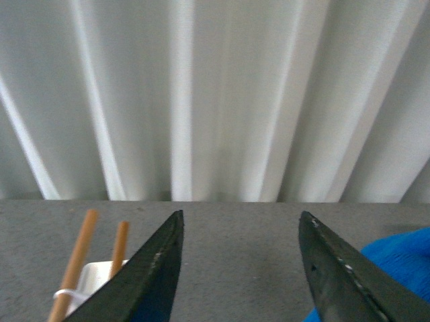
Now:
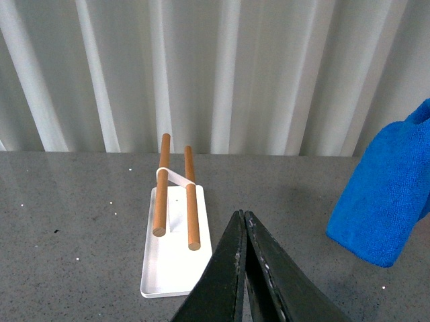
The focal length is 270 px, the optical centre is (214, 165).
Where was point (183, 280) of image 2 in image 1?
out of view
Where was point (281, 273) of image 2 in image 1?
on the gripper
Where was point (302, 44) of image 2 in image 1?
[277, 81]
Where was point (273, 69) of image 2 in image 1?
[243, 107]
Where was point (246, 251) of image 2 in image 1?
on the gripper
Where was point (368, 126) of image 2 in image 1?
[359, 169]
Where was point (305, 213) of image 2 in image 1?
[274, 302]
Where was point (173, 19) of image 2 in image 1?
[104, 51]
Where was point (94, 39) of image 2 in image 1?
out of view
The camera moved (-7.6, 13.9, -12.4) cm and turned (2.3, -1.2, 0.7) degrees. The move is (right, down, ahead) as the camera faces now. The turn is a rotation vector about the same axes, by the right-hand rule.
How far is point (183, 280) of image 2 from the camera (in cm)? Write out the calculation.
Same point in image 1: out of view, so can't triangulate
Depth by eye ≈ 39.4 cm
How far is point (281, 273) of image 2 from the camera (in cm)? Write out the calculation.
Same point in image 1: it moves with the camera, so can't triangulate
Depth by eye ≈ 6.8 cm
